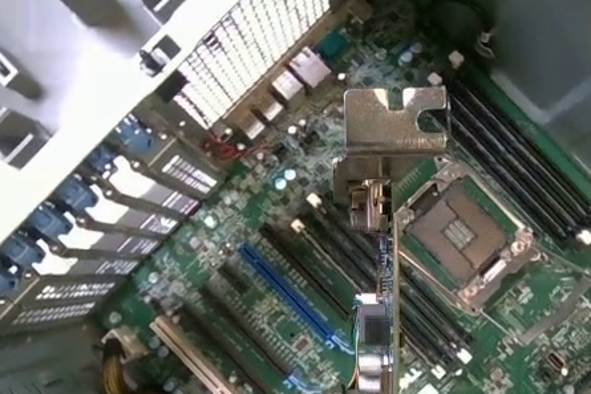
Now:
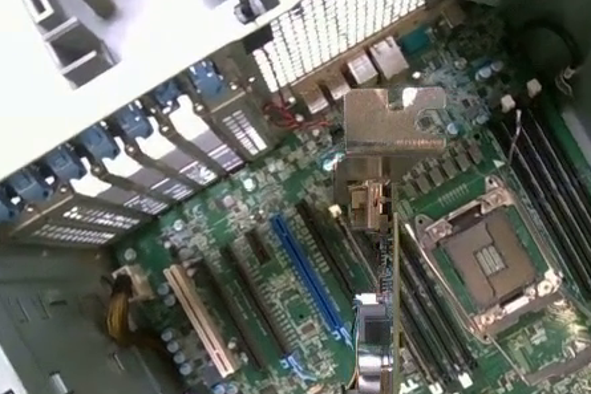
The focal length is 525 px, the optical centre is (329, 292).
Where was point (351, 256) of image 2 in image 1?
[325, 265]
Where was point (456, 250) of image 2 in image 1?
[423, 232]
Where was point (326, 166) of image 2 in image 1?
[278, 185]
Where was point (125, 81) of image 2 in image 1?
[55, 160]
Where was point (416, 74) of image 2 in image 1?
[341, 76]
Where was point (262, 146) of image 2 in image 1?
[212, 183]
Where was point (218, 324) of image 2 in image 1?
[215, 362]
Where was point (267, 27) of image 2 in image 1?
[176, 73]
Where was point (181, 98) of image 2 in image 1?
[117, 160]
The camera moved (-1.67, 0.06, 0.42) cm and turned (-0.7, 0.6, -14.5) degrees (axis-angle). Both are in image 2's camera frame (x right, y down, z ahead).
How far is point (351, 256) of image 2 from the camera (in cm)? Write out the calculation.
Match in image 1: (325, 265)
Lens distortion: small
Corrected for the turn = (325, 265) rotated by (0.7, -0.6, 14.5) degrees = (327, 258)
Disparity in x = 327 - 351 = -24 px
Pixels from centre = 327 - 329 = -2 px
Depth = (focal length * move right - pixels from centre * move ahead) / disparity = (525 * (-1.67) - (-2) * 0.42) / (-24) = (-876.75 - (-0.84)) / (-24) = -875.91 / (-24) = 36.5 cm
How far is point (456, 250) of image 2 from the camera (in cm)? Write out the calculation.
Match in image 1: (423, 232)
Lens distortion: small
Corrected for the turn = (423, 232) rotated by (0.7, -0.6, 14.5) degrees = (430, 250)
Disparity in x = 430 - 456 = -26 px
Pixels from centre = 430 - 329 = 101 px
Depth = (focal length * move right - pixels from centre * move ahead) / disparity = (525 * (-1.67) - 101 * 0.42) / (-26) = (-876.75 - 42.42) / (-26) = -919.17 / (-26) = 35.4 cm
